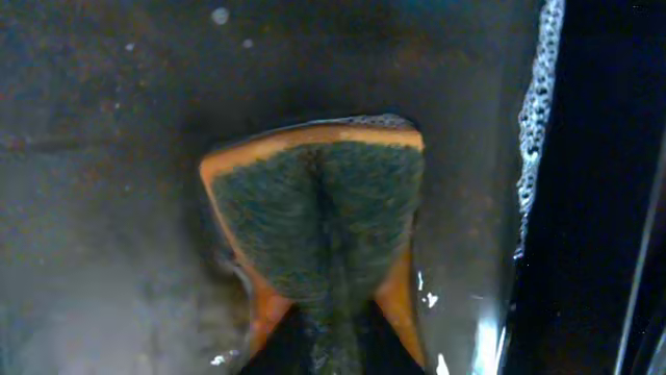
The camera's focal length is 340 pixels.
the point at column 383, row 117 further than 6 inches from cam no
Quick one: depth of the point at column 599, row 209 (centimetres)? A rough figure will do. Maybe 9 centimetres.
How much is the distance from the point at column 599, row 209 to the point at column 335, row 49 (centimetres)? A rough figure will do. Looks like 8 centimetres.
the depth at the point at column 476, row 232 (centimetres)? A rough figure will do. It's 11 centimetres away.
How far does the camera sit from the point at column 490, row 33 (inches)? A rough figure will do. It's about 4 inches away.
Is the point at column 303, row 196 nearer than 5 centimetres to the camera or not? no
